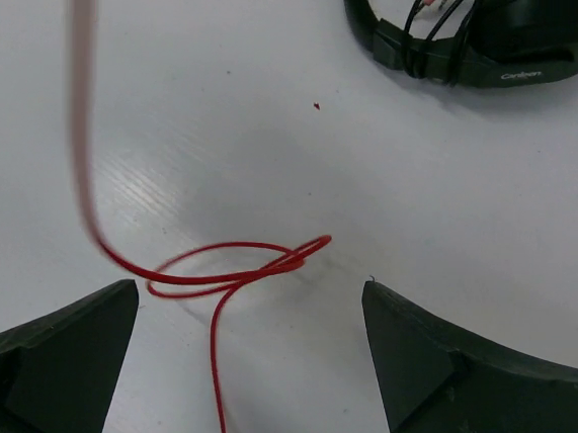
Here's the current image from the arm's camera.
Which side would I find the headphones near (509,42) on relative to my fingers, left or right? It's right for the headphones near (509,42).
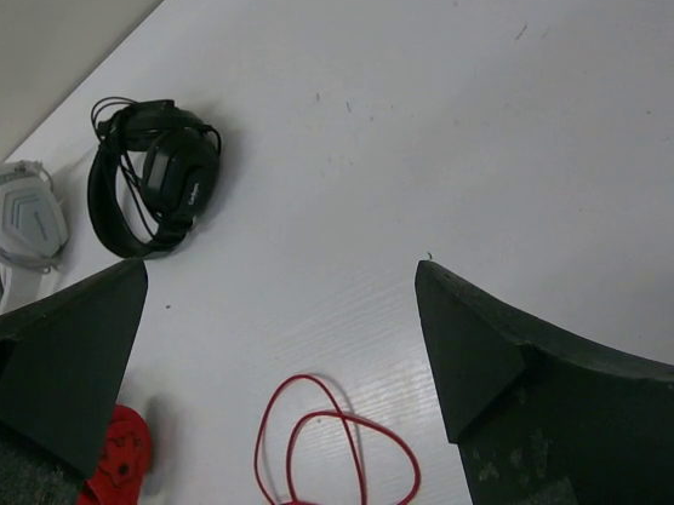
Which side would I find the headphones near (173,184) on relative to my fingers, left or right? It's left for the headphones near (173,184).
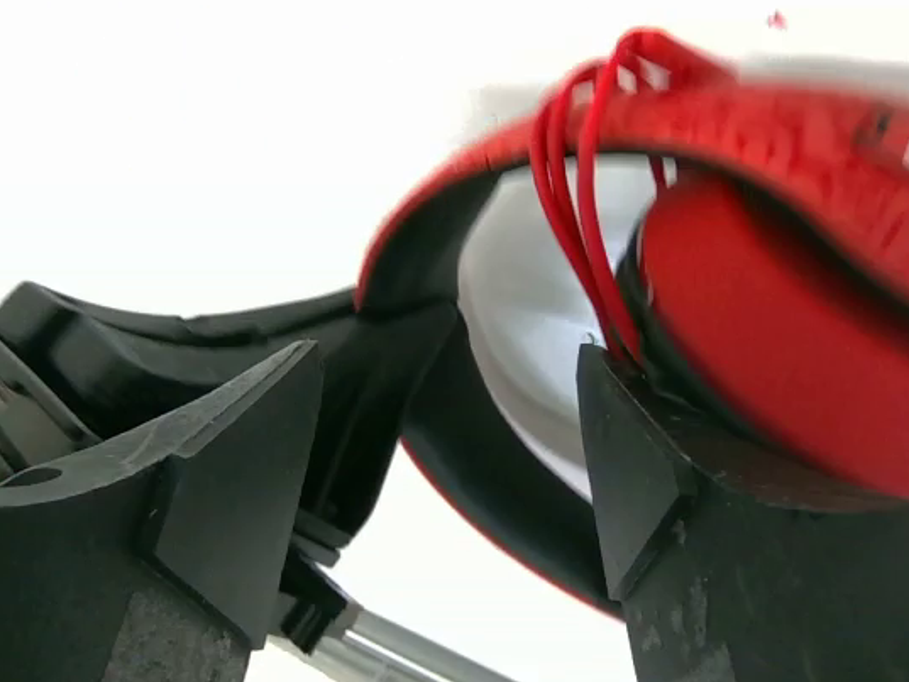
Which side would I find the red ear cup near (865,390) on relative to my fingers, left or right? It's right for the red ear cup near (865,390).
